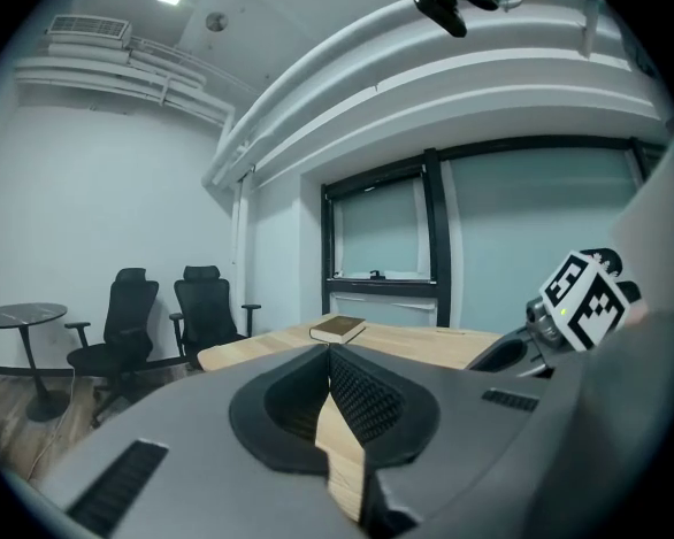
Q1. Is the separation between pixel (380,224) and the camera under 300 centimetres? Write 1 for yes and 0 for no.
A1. 1

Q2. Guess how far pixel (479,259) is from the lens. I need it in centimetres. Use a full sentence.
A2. The camera sees pixel (479,259) at a depth of 90.0 centimetres.

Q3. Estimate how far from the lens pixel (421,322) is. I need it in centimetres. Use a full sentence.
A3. The camera is separated from pixel (421,322) by 109.2 centimetres.

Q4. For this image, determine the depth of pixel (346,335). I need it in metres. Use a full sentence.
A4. The camera is separated from pixel (346,335) by 0.649 metres.

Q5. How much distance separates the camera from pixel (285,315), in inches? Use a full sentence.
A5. Along the camera's viewing axis, pixel (285,315) is 54.8 inches out.

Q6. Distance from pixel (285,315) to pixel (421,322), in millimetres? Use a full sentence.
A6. The direct distance between pixel (421,322) and pixel (285,315) works out to 1042 millimetres.

